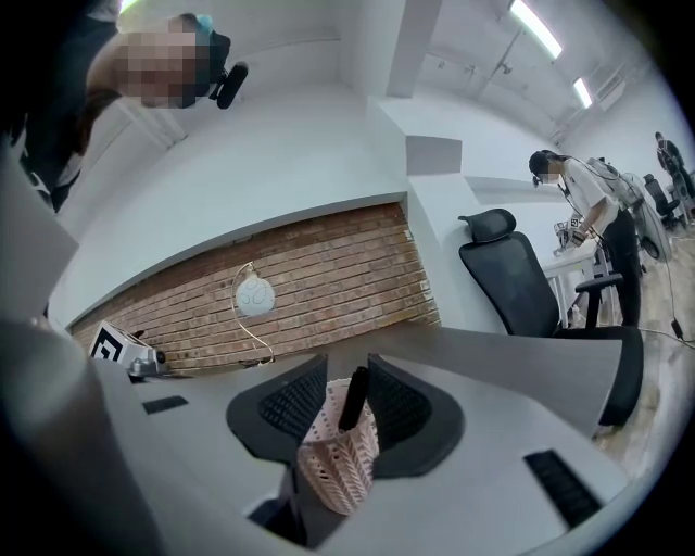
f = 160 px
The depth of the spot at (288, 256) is 34.4 inches.
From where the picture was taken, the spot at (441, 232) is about 28.5 inches away.
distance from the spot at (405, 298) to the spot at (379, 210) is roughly 21.5 inches
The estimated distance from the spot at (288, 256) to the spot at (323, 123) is 40.8 inches.
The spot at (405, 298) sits 33.5 inches from the camera.
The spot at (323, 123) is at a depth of 37.4 inches.
